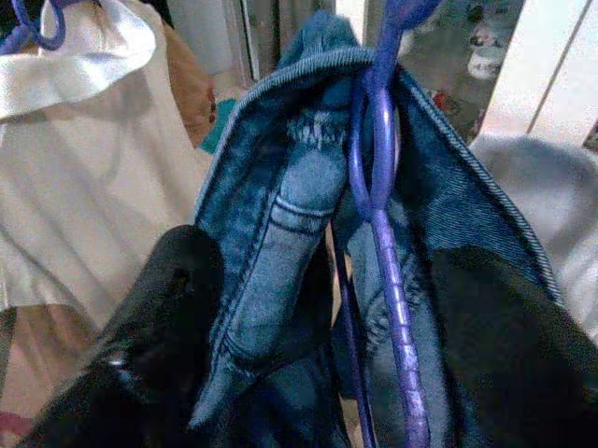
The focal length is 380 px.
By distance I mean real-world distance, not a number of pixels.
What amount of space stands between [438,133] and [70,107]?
0.756 ft

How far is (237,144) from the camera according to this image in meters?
0.106

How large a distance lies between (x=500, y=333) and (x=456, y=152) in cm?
4.2

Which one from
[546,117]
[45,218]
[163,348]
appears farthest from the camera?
[546,117]

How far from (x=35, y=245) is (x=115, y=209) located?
0.227ft

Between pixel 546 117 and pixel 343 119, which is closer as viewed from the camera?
pixel 343 119

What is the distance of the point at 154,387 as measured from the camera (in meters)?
0.061

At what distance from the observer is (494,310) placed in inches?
2.97

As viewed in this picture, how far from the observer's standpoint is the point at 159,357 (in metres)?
0.062

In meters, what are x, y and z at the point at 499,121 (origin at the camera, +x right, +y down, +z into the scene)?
(0.281, -0.137, 0.531)

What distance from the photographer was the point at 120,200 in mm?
287

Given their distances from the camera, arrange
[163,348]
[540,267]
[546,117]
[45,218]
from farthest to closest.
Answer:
[546,117], [45,218], [540,267], [163,348]

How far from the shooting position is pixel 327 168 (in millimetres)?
108

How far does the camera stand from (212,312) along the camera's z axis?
8.5 centimetres

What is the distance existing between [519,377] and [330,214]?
0.211 feet

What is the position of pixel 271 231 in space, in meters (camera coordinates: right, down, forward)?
(-0.008, 0.003, 0.116)

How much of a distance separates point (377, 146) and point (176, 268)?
0.054 m

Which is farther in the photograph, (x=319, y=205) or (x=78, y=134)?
(x=78, y=134)

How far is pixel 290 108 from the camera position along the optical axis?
103mm

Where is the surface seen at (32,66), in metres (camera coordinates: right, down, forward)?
(-0.141, -0.081, 0.202)

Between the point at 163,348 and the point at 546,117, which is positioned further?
the point at 546,117

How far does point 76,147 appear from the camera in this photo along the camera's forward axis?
24.2cm

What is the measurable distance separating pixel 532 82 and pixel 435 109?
47.5cm
